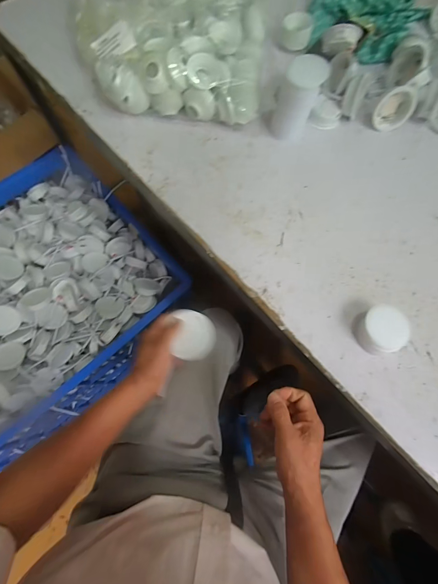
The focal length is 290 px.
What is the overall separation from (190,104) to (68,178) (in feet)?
2.088

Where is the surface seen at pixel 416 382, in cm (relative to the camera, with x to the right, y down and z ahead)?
(28.4, 13.0, 41.0)

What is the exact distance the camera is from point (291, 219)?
0.483 meters

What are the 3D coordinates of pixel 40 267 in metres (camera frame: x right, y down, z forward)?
(-0.490, -0.068, 0.785)

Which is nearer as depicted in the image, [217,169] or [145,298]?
[217,169]

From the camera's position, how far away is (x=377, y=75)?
1.955ft

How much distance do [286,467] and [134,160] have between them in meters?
0.521

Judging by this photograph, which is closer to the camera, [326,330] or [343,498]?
[326,330]

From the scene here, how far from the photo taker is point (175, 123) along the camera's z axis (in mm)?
535

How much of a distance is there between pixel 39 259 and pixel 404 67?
3.084ft

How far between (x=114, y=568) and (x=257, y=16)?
0.851 meters

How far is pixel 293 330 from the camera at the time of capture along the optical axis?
425mm

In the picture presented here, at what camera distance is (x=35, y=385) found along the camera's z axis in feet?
2.412

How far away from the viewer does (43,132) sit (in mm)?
1157

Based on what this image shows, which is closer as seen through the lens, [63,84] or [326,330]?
[326,330]

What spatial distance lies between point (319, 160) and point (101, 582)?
63.1cm

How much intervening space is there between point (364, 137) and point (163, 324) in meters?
0.507

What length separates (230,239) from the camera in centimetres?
46.7

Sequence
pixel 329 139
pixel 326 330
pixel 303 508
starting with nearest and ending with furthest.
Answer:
pixel 303 508, pixel 326 330, pixel 329 139

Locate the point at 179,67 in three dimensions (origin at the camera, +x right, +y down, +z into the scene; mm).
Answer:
(-65, -368, 468)

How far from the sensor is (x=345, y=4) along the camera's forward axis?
0.595 metres

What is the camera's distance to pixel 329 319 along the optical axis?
1.425 ft

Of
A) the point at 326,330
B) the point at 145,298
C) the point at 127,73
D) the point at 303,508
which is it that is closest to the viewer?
the point at 303,508
